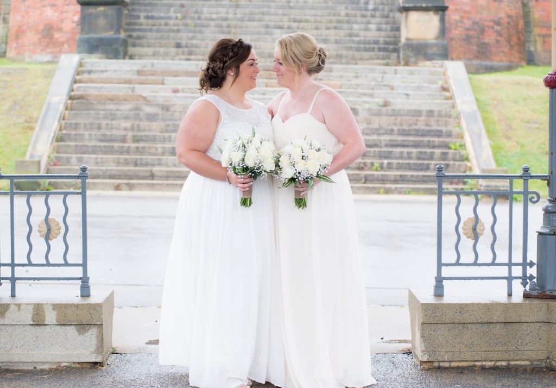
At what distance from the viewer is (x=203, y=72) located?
4152 millimetres

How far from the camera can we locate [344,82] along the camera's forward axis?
16.5 metres

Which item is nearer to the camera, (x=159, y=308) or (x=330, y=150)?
(x=330, y=150)

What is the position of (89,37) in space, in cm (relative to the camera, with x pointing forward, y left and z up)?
(1995, 544, 453)

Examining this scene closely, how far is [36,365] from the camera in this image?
4.22 metres

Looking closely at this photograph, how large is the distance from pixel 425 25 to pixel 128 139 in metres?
10.0

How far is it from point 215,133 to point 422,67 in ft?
48.4

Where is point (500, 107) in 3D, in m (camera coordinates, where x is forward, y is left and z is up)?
(15.95, -5.15, 1.99)

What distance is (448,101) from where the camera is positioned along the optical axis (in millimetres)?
15773

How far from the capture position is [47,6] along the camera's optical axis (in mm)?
23250

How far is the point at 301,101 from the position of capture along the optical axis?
4.16 meters

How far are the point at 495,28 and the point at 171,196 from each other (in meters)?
15.5

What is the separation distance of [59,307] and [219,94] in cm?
160

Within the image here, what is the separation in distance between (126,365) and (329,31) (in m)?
17.2

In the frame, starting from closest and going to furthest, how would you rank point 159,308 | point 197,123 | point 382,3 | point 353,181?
point 197,123
point 159,308
point 353,181
point 382,3

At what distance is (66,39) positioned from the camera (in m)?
22.9

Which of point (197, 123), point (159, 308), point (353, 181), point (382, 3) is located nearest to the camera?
point (197, 123)

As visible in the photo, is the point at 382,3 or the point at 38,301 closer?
the point at 38,301

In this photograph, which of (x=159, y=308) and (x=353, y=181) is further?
(x=353, y=181)

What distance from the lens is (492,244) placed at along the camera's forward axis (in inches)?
177

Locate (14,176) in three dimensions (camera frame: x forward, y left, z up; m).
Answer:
(4.35, 1.66, 0.11)

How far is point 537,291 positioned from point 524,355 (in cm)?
40

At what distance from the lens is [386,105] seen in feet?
50.8
